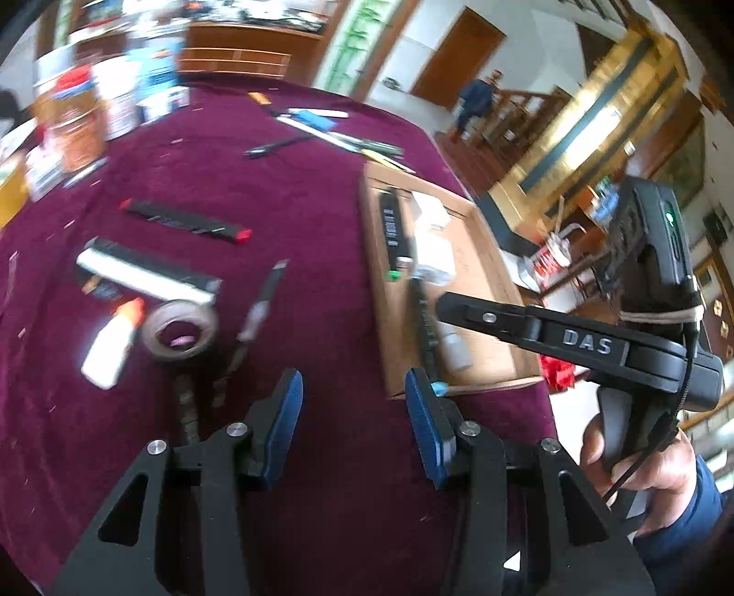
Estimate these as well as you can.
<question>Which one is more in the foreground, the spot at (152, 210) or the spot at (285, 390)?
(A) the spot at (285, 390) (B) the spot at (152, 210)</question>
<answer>A</answer>
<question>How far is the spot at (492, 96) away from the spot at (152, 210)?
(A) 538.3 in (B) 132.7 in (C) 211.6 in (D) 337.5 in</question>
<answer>B</answer>
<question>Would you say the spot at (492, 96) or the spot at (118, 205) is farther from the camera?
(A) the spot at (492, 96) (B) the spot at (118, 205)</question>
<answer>A</answer>
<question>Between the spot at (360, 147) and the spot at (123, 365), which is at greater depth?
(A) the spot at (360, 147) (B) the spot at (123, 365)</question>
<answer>A</answer>
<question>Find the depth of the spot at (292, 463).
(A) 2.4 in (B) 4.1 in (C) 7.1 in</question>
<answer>C</answer>
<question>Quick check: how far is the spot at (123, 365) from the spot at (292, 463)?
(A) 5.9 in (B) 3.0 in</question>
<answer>A</answer>
